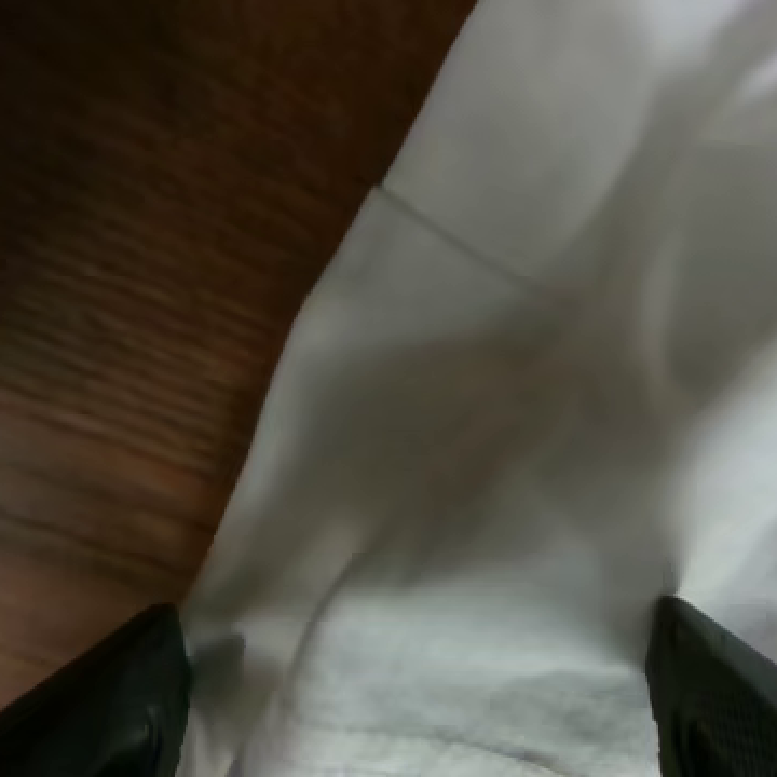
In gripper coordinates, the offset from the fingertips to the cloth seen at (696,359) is 39 mm to the right, 33 mm up and 19 mm forward.
